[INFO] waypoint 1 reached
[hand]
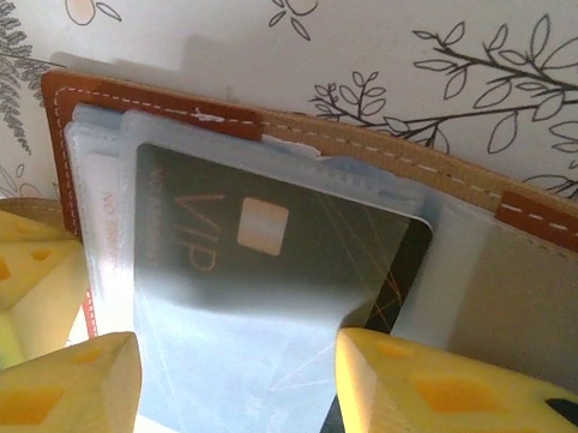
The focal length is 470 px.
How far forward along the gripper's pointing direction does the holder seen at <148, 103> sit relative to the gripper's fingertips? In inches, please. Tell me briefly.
That'd be 1.1 inches.
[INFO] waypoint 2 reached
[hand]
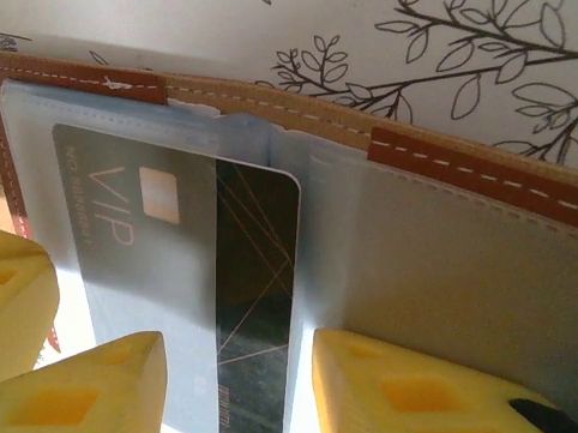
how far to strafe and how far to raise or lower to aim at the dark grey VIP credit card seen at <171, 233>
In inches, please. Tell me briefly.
Translate 0.5 inches left and 0.8 inches up.
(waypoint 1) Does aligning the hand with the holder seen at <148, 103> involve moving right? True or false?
False.
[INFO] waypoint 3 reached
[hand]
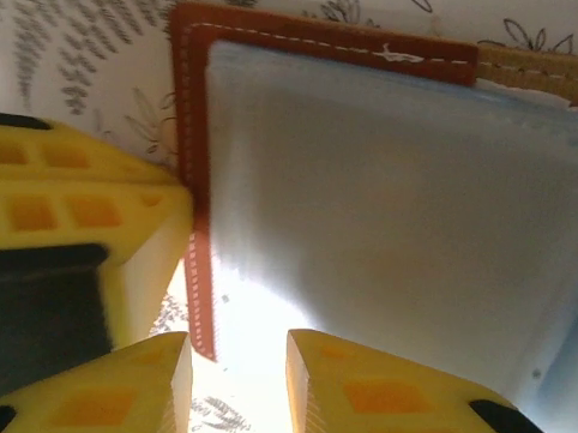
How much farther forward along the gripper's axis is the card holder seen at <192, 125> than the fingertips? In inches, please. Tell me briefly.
1.2 inches.
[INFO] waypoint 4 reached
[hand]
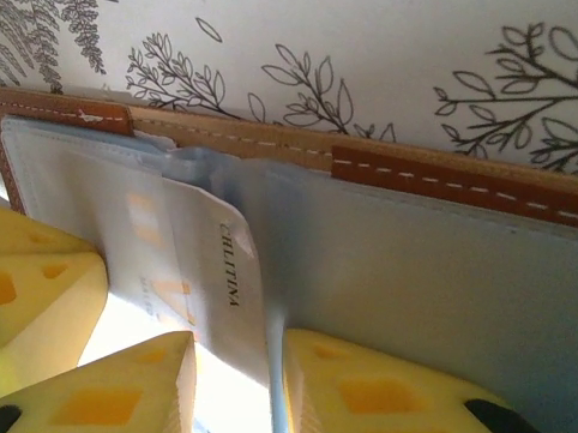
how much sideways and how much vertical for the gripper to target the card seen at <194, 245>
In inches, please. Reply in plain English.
Needs 0.3 inches left and 0.8 inches up to point at the card seen at <194, 245>.
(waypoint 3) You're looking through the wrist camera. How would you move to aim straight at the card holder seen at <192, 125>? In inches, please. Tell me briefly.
0.4 inches left and 1.4 inches up, roughly.
